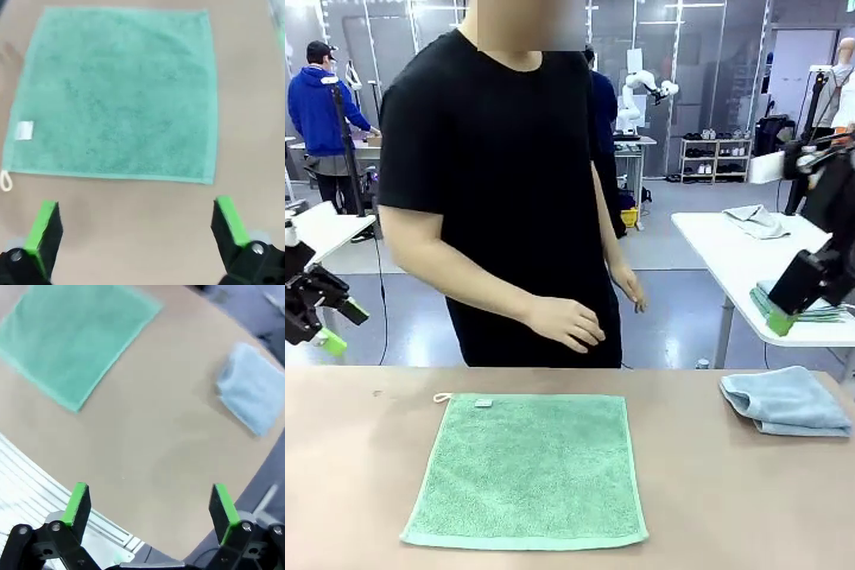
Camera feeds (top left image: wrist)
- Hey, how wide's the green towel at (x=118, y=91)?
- 35.2cm
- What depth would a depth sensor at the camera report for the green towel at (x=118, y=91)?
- 45.3cm
